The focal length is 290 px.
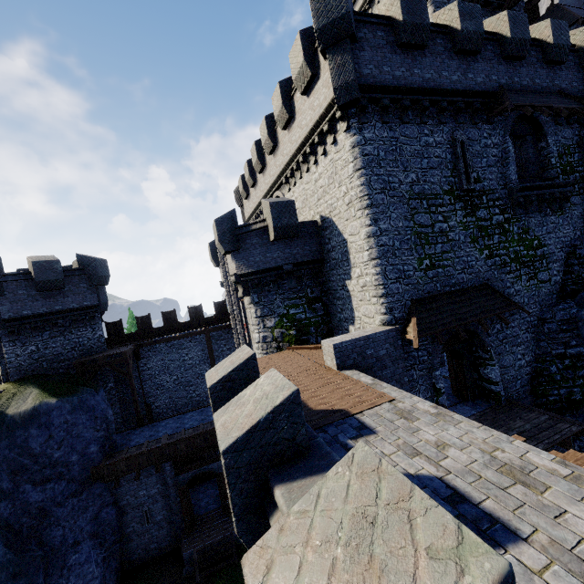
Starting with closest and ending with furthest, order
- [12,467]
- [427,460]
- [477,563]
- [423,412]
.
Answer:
[477,563] < [427,460] < [423,412] < [12,467]

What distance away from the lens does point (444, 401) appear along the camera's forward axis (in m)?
12.2

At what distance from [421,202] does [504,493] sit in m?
10.8

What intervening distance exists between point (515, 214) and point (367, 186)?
8.04 meters

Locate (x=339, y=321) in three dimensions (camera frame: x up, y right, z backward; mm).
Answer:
(-1560, 2520, -15359)

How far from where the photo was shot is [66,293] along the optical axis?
60.6 ft

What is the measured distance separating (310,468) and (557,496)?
342cm

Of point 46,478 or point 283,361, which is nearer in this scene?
point 283,361

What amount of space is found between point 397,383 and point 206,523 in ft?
45.3

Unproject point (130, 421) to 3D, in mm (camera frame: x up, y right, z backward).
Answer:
(-9597, -12038, -21703)

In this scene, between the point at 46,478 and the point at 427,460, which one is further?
the point at 46,478

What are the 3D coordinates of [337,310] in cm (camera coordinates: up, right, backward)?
(-99, 239, -1542)

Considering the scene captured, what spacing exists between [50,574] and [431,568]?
19.5 m

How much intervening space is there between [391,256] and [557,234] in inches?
417

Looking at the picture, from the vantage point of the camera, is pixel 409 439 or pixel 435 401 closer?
pixel 409 439

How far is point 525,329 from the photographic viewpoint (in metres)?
14.2

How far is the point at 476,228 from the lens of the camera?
13344 mm

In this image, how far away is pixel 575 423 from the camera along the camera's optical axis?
11.0 metres

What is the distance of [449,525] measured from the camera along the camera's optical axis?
1690 mm

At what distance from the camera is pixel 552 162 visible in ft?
49.3

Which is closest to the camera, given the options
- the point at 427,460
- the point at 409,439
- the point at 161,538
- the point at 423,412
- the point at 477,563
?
the point at 477,563

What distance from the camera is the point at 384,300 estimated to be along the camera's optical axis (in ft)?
38.7

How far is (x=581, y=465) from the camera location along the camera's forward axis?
5418 mm
